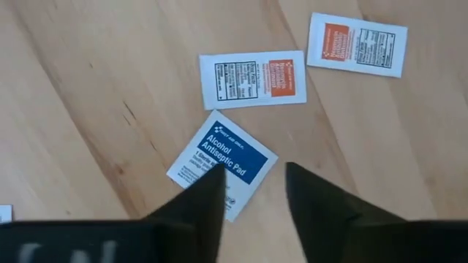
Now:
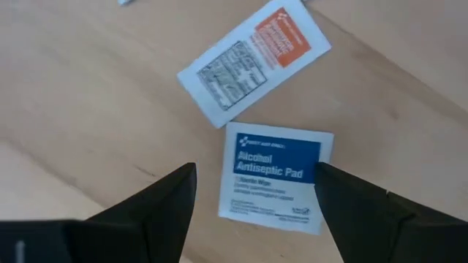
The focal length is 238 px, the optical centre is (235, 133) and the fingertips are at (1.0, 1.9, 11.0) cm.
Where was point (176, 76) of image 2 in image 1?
[198, 56]
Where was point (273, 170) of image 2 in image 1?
[226, 160]
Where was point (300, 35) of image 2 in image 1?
[292, 83]
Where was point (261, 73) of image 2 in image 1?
[256, 91]
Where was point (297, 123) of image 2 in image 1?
[259, 136]
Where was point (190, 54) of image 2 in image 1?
[217, 49]
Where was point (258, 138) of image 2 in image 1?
[229, 132]
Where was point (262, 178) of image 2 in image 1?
[215, 162]
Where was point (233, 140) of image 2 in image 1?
[211, 124]
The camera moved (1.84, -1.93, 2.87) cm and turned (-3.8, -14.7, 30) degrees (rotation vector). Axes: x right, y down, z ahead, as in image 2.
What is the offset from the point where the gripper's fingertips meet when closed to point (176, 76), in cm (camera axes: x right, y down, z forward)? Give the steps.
Match in image 1: (198, 56)
Lens distortion: small
Without the rotation = (198, 56) rotated by (3.8, 14.7, -30) degrees = (219, 55)
Shift in x = 219 - 176 = 43 px
Pixels from centre = 219 - 235 = -16 px
Depth = (focal length * move right - pixels from centre * move ahead) / shift = (238 * 1.84 - (-16) * 2.87) / 43 = (437.92 - (-45.92)) / 43 = 483.84 / 43 = 11.3 cm
Right of the camera = (x - centre x) * depth / focal length = (176 - 235) * 11.3 / 238 = -2.8 cm
Down from the camera = (y - centre y) * depth / focal length = (76 - 133) * 11.3 / 238 = -2.7 cm
From the fingertips = (right, down, depth) - fingertips = (-2.8, -2.7, 11.3) - (1.0, 1.9, 11.0) = (-3.8, -4.6, 0.3) cm
Is that point where the fingertips would close? no
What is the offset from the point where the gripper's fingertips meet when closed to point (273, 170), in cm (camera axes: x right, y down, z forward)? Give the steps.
Match in image 1: (226, 160)
Lens distortion: small
Without the rotation = (226, 160) rotated by (3.8, 14.7, -30) degrees = (296, 130)
Shift in y = 130 - 170 = -40 px
Pixels from centre = 130 - 133 = -3 px
Depth = (focal length * move down - pixels from centre * move ahead) / shift = (238 * (-1.93) - (-3) * 2.87) / (-40) = (-459.34 - (-8.61)) / (-40) = -450.73 / (-40) = 11.3 cm
Right of the camera = (x - centre x) * depth / focal length = (273 - 235) * 11.3 / 238 = 1.8 cm
Down from the camera = (y - centre y) * depth / focal length = (170 - 133) * 11.3 / 238 = 1.8 cm
From the fingertips = (right, down, depth) - fingertips = (1.8, 1.8, 11.3) - (1.0, 1.9, 11.0) = (0.8, -0.1, 0.3) cm
Is that point where the fingertips would close? yes
